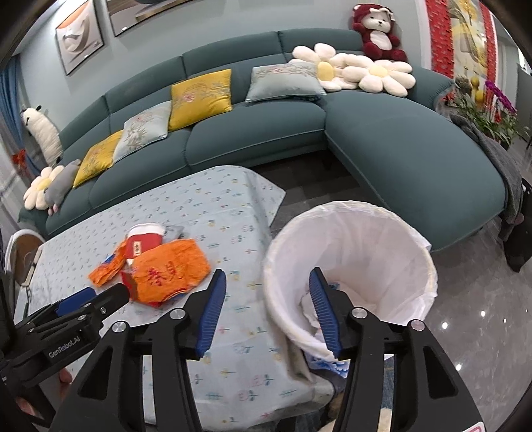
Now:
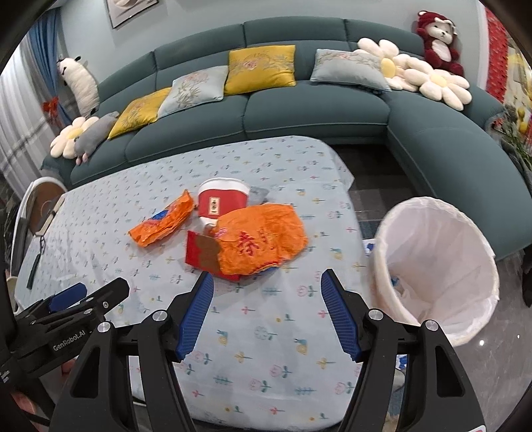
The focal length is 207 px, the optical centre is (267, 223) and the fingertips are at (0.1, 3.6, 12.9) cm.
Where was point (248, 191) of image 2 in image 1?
[163, 231]
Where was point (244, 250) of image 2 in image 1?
[153, 282]
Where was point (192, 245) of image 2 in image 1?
[125, 282]
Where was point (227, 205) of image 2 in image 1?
[146, 247]
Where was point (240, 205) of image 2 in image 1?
[155, 244]
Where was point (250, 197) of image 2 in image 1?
[167, 236]
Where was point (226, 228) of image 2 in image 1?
[138, 267]
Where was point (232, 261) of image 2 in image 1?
[145, 291]
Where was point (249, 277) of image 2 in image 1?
[167, 303]
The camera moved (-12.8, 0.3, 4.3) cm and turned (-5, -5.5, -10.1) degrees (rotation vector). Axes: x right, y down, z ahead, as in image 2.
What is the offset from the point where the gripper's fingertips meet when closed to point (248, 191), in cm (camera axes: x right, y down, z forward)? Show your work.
In image 1: (163, 231)
Lens distortion: too large to triangulate
Estimated depth ≈ 32.6 cm
Right of the camera = (x - centre x) * depth / focal length = (248 - 267) * 32.6 / 207 = -3.0 cm
Down from the camera = (y - centre y) * depth / focal length = (191 - 223) * 32.6 / 207 = -5.0 cm
From the fingertips = (right, down, depth) - fingertips = (-3.0, -5.0, 32.6) - (0.1, 3.6, 12.9) = (-3.1, -8.6, 19.7) cm
Between the fingers? no
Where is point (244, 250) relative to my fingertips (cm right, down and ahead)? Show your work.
In image 1: (153, 282)
Lens distortion: too large to triangulate
Estimated depth ≈ 24.7 cm
Right of the camera = (x - centre x) * depth / focal length = (244 - 267) * 24.7 / 207 = -2.7 cm
Down from the camera = (y - centre y) * depth / focal length = (250 - 223) * 24.7 / 207 = 3.2 cm
From the fingertips = (right, down, depth) - fingertips = (-2.7, 3.2, 24.7) - (0.1, 3.6, 12.9) = (-2.8, -0.4, 11.8) cm
Between the fingers? no
